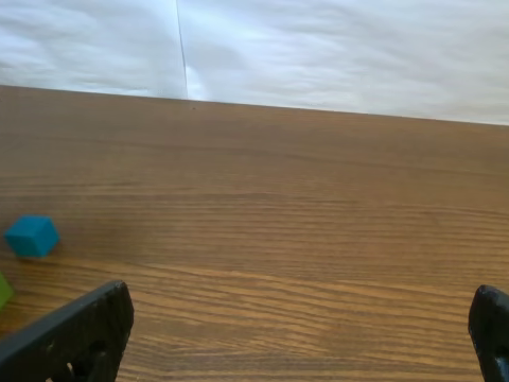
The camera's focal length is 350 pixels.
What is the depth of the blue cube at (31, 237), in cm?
30.6
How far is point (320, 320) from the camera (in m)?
0.28
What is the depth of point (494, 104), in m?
0.59
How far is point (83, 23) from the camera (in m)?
0.56
